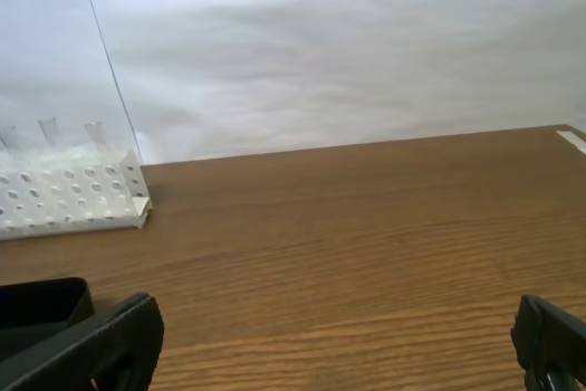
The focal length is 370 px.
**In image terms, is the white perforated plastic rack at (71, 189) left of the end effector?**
Yes.

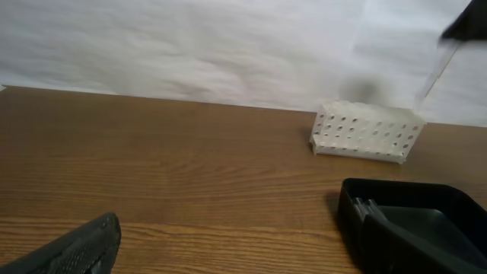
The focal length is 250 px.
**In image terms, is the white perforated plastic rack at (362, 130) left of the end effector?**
No.

